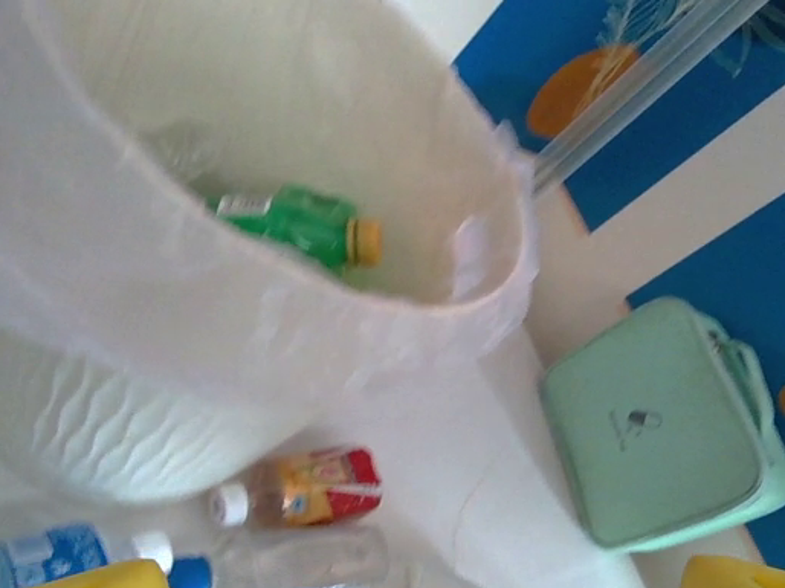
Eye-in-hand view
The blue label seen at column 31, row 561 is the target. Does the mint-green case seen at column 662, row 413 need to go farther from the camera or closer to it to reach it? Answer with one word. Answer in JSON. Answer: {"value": "closer"}
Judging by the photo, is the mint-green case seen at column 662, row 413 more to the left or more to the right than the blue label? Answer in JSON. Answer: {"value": "right"}
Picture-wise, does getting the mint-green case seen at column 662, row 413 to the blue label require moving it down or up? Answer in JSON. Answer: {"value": "down"}
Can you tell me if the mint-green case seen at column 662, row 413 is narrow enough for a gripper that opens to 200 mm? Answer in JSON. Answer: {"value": false}
